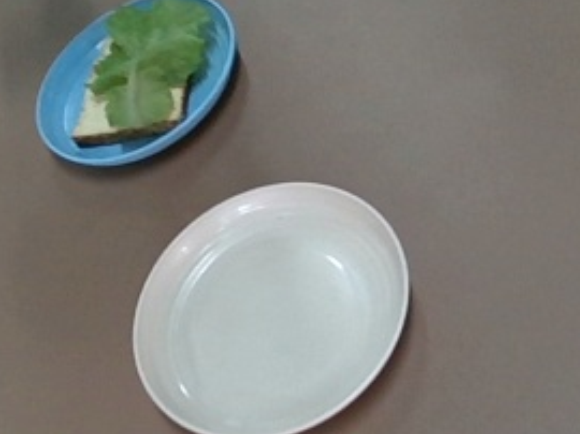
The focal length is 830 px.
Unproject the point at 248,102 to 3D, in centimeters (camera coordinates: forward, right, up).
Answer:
(71.2, -3.7, 9.5)

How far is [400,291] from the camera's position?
0.535 meters

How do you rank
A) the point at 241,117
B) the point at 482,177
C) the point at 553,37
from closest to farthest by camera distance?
the point at 482,177, the point at 553,37, the point at 241,117

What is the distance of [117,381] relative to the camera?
0.593 metres

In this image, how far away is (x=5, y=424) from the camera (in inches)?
23.81

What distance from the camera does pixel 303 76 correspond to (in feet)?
2.314

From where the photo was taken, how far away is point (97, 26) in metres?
0.804

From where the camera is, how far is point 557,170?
1.879 ft

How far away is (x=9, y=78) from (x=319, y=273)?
45.2cm

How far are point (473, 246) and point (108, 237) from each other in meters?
0.295

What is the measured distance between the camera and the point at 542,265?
0.537 meters

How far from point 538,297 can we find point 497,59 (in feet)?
0.679

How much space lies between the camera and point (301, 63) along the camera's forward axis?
71.5cm

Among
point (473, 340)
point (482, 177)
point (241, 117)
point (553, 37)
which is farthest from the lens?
point (241, 117)

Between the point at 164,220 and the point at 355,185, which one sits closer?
the point at 355,185

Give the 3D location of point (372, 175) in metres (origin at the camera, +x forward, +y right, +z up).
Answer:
(0.623, 0.059, 0.029)

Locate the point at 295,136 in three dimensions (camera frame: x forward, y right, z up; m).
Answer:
(0.671, 0.003, 0.062)

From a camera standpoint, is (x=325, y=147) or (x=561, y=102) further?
(x=325, y=147)

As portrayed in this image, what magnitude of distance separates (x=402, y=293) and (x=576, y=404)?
122 mm

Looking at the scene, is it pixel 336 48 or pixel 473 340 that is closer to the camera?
pixel 473 340

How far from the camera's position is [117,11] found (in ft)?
2.581

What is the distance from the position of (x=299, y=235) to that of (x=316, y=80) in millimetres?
158

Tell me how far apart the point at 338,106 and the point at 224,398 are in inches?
10.09
